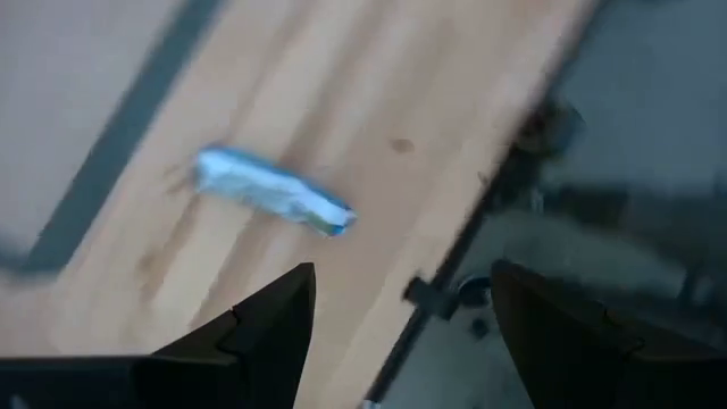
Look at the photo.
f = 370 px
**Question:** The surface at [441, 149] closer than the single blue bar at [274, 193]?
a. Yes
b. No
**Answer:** b.

